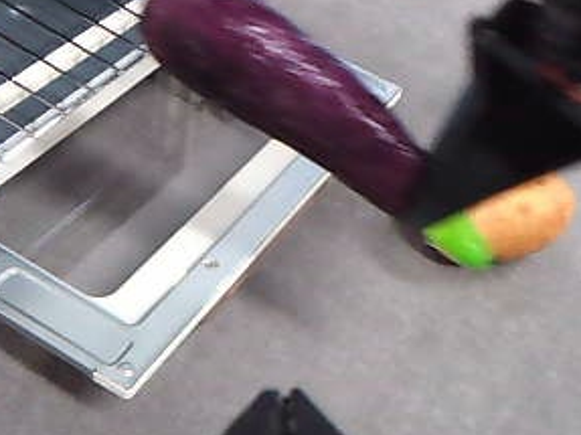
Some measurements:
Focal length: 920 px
> I want to know how far the point at (494, 286) is from the camera. Use m.
0.554
> I want to know how far the point at (298, 237) is from the camera. Use m.
0.546
> I want to know how far the point at (501, 363) is from the camera. Use m.
0.513
